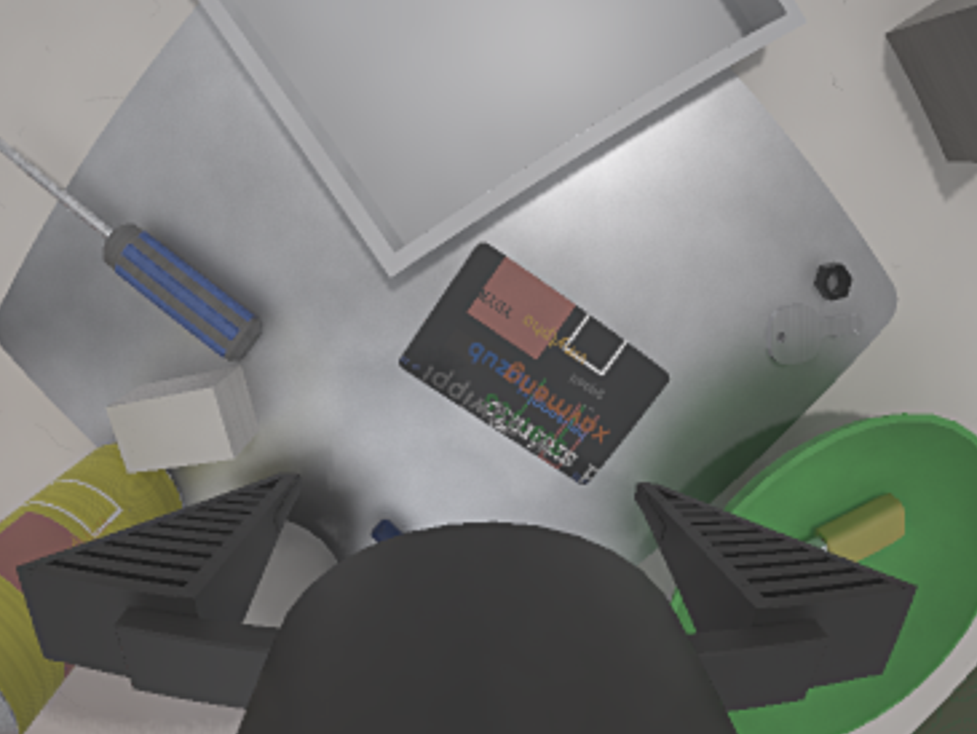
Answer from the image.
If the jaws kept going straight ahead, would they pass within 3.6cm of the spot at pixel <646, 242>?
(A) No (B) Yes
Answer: A
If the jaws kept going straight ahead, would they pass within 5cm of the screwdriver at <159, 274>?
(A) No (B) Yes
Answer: A
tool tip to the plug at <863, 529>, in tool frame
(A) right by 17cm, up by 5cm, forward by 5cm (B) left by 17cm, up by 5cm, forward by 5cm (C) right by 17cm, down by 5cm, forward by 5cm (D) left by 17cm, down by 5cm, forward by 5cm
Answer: C
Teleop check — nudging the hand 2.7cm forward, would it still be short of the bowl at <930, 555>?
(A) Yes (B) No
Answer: A
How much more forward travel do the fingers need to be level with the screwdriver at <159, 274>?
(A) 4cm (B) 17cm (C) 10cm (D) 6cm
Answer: D
